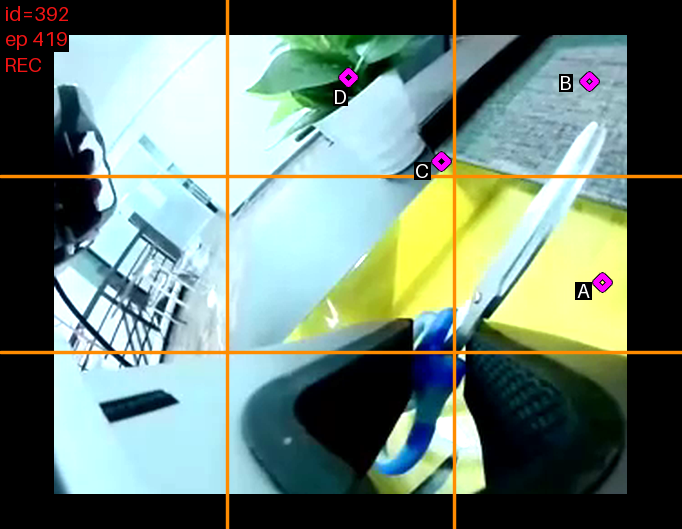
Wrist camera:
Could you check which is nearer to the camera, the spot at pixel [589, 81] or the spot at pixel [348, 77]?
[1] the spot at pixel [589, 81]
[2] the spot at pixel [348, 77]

[1] the spot at pixel [589, 81]

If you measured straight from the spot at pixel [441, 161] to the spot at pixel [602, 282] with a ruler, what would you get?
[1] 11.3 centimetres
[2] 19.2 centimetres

[1] 11.3 centimetres

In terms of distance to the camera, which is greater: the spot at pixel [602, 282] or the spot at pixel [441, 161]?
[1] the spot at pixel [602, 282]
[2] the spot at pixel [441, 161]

[2] the spot at pixel [441, 161]

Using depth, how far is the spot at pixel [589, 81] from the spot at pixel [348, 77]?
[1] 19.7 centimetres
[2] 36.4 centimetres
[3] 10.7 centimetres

[1] 19.7 centimetres

